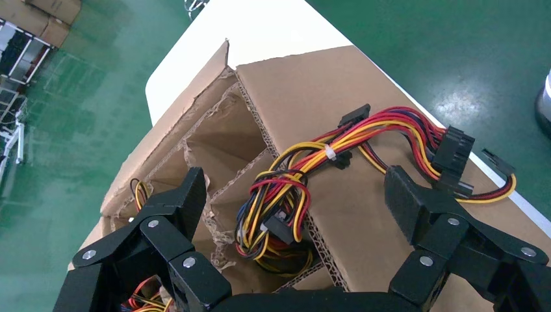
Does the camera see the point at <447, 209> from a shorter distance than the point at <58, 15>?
Yes
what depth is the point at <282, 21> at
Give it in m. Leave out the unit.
0.684
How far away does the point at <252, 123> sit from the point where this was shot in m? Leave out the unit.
0.319
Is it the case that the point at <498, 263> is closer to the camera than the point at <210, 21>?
Yes
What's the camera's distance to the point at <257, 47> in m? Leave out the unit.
0.711
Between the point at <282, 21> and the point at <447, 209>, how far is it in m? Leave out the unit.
0.673
